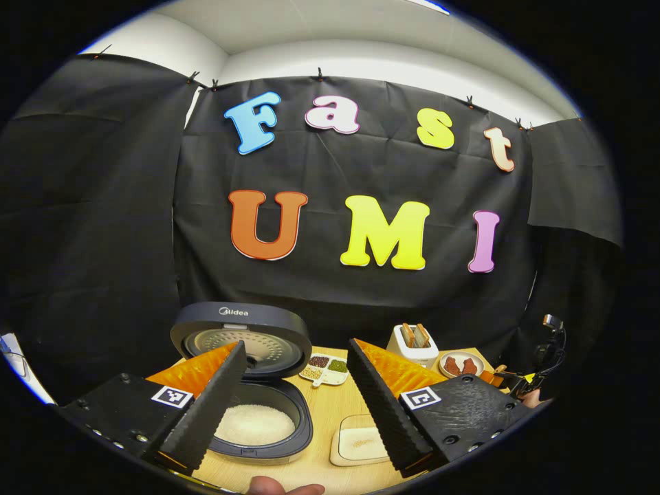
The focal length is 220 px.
**Question:** How far would I have to move to get from the bench @ (327, 412) to pixel (289, 368) in a straight line, in cm?
**Answer:** 20.5 centimeters

**Question:** How far would I have to move to get from pixel (458, 147) to pixel (328, 93) in a straight line, in cm?
**Answer:** 61.1 centimeters

**Question:** How far would I have to move to get from pixel (134, 311) to pixel (328, 100) in a straight line, in cm?
**Answer:** 125.3 centimeters

**Question:** How far would I have to move to get from pixel (331, 229) to pixel (231, 186) in a straight line, in cm?
**Answer:** 43.5 centimeters

**Question:** is pixel (331, 229) nearer to camera compared to the bench @ (327, 412)
Return a boolean.
**Answer:** False

**Question:** Depth to pixel (231, 186), please. (in cm)
**Answer:** 76.1 centimeters

**Question:** Give the depth of pixel (289, 368) relative to the camera. (in cm)
**Answer:** 34.9 centimeters

**Question:** is pixel (134, 311) further away than 30 centimeters from cam
Return a boolean.
**Answer:** True

